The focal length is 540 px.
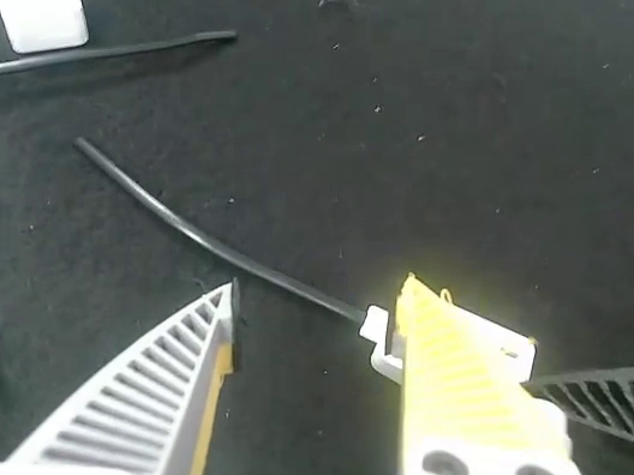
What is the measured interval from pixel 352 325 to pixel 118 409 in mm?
125

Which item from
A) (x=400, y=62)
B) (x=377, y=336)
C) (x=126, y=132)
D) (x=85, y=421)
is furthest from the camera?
(x=400, y=62)

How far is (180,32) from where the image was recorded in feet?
0.81

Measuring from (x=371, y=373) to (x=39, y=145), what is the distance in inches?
6.00

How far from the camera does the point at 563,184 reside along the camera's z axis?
0.823ft

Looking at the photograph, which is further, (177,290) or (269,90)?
(269,90)

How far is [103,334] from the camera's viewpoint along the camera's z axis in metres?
0.18

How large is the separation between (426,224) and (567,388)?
4.22 inches

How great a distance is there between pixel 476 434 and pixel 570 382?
60 mm

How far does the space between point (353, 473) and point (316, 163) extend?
0.388ft

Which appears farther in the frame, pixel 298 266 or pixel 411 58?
pixel 411 58

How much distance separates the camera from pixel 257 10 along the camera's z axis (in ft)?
0.86

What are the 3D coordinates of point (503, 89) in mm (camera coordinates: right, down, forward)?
(91, -73, 270)

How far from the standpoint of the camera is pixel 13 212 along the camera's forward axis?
0.635ft

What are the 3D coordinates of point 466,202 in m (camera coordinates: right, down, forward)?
(0.064, -0.015, 0.236)

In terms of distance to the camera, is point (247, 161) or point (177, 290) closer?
point (177, 290)

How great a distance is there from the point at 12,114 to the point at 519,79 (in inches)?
9.15

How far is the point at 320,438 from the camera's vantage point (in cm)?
18.3

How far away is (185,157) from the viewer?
218 millimetres

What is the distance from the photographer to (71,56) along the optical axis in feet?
0.73

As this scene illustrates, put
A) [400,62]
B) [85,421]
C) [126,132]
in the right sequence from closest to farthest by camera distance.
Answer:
[85,421], [126,132], [400,62]

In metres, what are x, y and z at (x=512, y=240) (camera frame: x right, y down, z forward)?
(0.081, 0.001, 0.232)

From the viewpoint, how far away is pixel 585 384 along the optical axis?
126 mm
